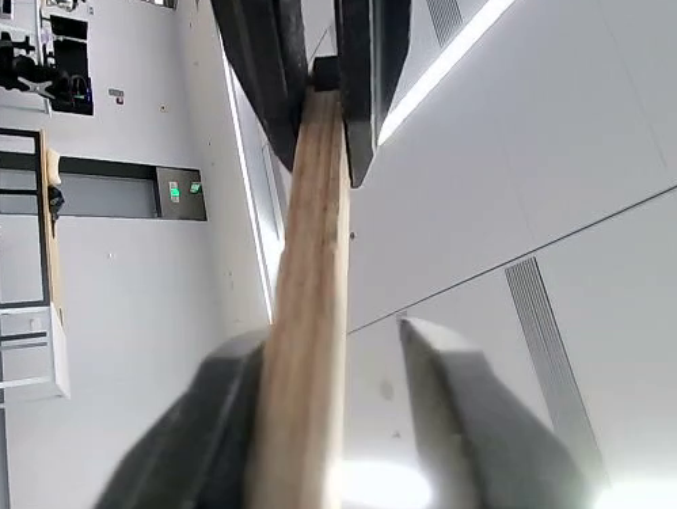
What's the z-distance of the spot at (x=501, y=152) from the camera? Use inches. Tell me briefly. Looking through the camera, the spot at (x=501, y=152) is about 69 in away.
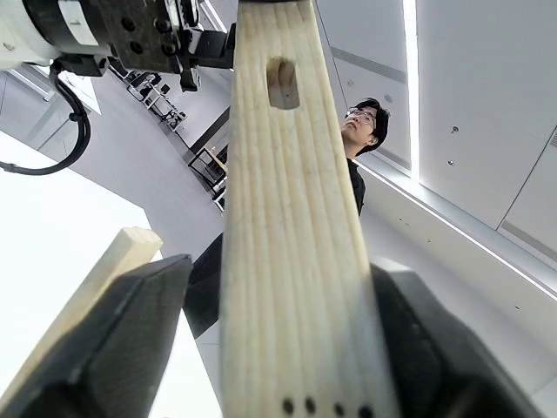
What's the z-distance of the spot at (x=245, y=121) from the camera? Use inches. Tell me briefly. Looking through the camera, the spot at (x=245, y=121) is about 4 in away.
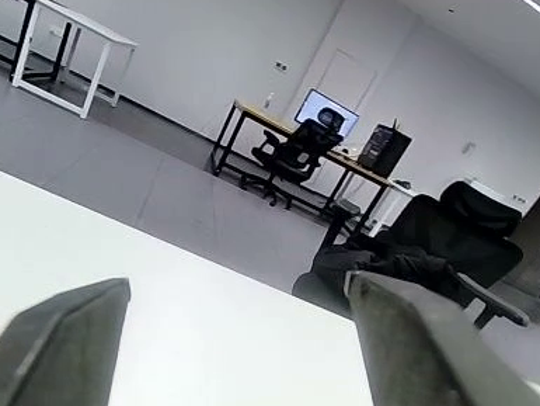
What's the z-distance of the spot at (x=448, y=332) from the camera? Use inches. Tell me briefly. Looking through the camera, the spot at (x=448, y=332) is about 3 in away.
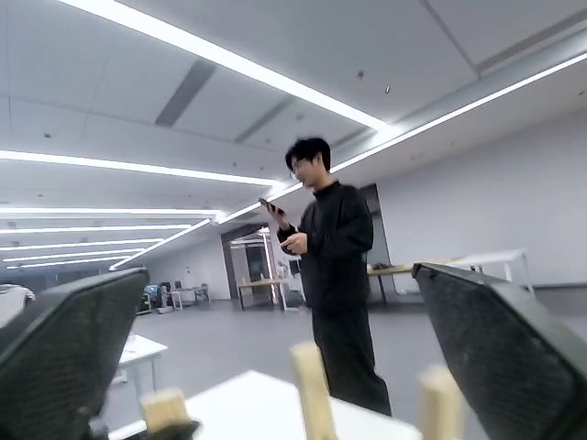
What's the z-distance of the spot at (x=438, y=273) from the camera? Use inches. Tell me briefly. Looking through the camera, the spot at (x=438, y=273) is about 3 in away.
